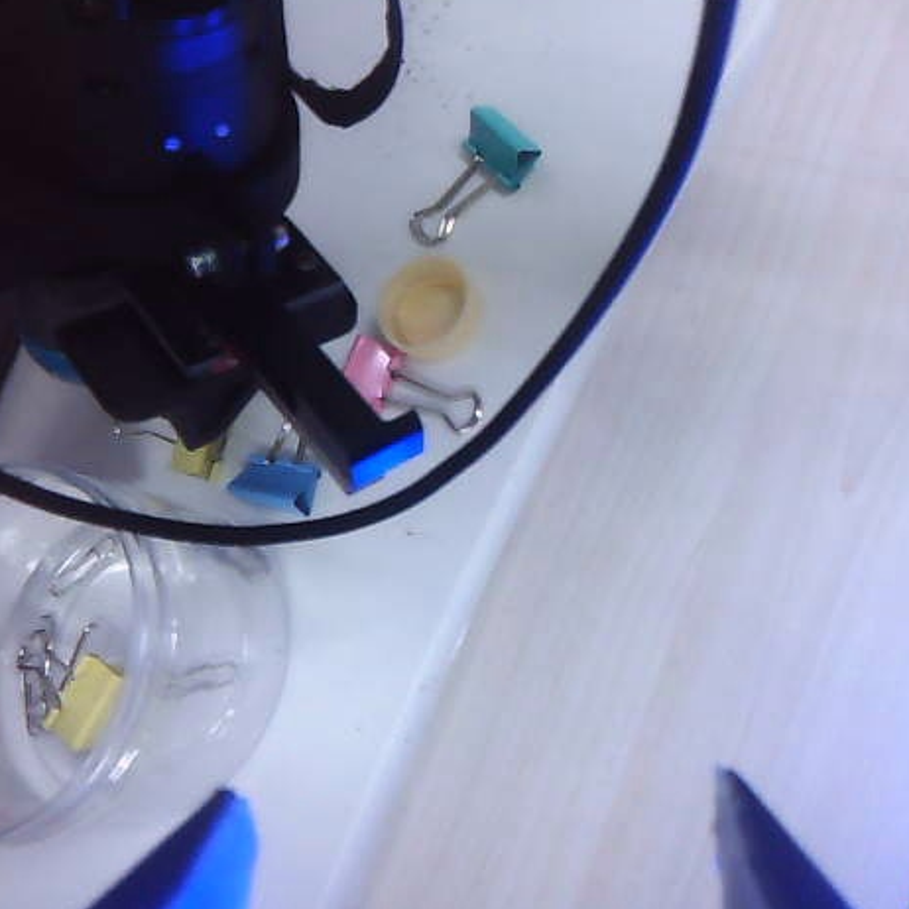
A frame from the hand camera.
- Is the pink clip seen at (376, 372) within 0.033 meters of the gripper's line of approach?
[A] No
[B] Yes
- A
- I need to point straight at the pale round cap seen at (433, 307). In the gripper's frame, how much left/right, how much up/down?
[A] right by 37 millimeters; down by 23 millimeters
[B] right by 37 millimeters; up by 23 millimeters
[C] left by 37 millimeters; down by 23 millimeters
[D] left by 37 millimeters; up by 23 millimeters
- C
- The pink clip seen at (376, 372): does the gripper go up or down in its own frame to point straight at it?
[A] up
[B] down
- B
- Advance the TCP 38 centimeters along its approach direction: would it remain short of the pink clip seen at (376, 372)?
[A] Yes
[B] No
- B
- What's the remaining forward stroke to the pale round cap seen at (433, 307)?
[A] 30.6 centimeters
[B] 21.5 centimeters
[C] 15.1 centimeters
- B
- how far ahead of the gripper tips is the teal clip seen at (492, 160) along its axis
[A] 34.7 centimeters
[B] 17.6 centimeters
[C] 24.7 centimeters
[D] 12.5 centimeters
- C
